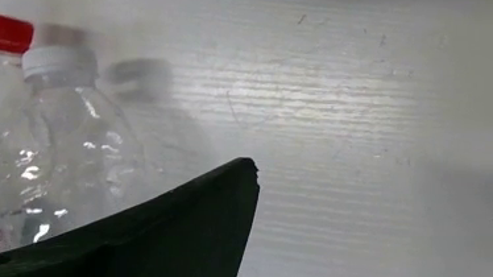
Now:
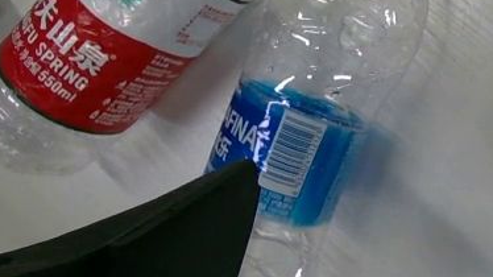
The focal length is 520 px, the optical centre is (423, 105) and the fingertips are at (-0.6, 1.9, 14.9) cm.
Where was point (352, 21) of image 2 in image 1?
[82, 168]
